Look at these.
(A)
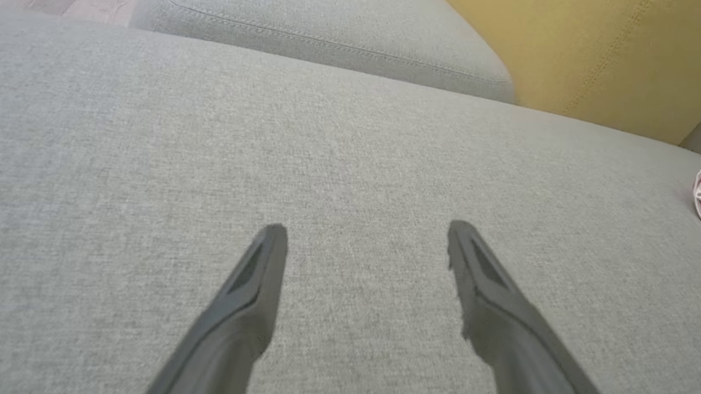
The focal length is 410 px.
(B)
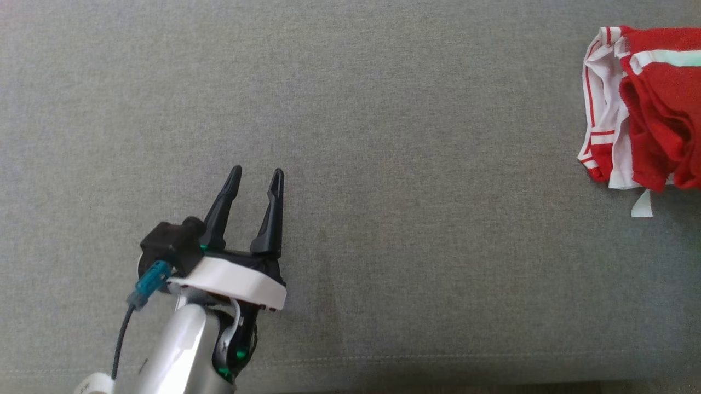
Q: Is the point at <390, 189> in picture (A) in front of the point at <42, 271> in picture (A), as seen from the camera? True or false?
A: False
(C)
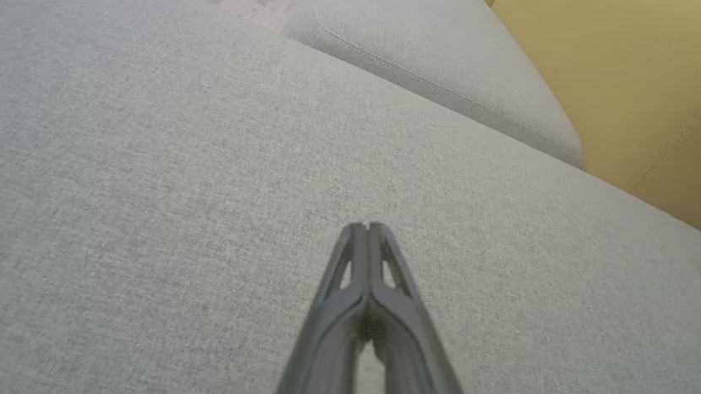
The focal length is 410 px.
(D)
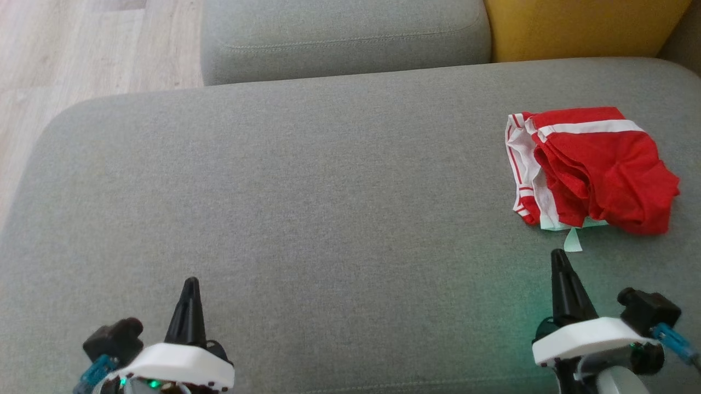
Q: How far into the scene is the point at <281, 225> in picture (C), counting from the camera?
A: 0.224 m
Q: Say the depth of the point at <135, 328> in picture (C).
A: 0.164 m
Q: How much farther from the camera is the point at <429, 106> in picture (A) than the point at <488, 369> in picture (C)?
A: 0.136 m
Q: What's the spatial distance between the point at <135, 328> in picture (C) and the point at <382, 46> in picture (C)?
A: 0.554 m
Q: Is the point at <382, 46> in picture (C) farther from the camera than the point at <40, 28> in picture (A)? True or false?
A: True
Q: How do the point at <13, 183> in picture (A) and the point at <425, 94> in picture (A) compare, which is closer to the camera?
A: The point at <13, 183> in picture (A)
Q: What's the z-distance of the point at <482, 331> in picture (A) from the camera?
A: 0.081 m
